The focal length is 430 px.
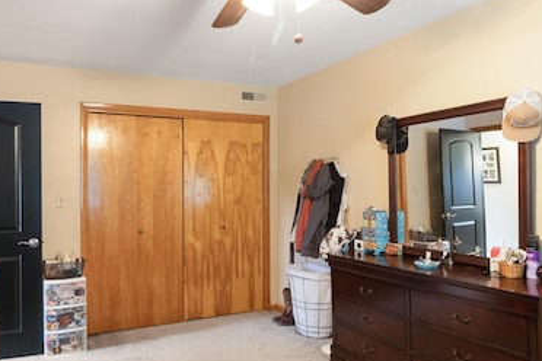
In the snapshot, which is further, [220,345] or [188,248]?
[188,248]

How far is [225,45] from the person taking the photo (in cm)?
325

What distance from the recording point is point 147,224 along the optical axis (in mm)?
3903

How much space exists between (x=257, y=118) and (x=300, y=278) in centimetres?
177

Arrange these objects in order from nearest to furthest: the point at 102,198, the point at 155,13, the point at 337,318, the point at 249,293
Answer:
the point at 155,13
the point at 337,318
the point at 102,198
the point at 249,293

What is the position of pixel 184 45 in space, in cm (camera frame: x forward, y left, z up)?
(319, 66, 100)

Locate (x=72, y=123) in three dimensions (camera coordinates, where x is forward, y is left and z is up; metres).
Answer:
(3.59, 1.75, 0.50)

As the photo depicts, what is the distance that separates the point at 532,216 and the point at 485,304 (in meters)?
0.61

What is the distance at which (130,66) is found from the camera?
3.63 m

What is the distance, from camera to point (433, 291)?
7.91 feet

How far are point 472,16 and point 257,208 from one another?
2552mm

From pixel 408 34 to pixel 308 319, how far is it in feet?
7.65

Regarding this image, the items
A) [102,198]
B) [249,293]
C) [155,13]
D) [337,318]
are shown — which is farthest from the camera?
[249,293]

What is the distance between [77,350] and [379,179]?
2718 mm

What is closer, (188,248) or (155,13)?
(155,13)

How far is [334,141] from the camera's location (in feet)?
12.5

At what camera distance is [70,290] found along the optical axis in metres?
3.16

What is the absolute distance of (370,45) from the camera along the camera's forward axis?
3.38 metres

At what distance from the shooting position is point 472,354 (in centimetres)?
221

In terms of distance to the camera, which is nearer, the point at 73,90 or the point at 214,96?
the point at 73,90

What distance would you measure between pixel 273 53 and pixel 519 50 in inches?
65.1

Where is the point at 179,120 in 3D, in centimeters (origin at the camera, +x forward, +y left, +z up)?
(410, 90, 58)

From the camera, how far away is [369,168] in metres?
3.46
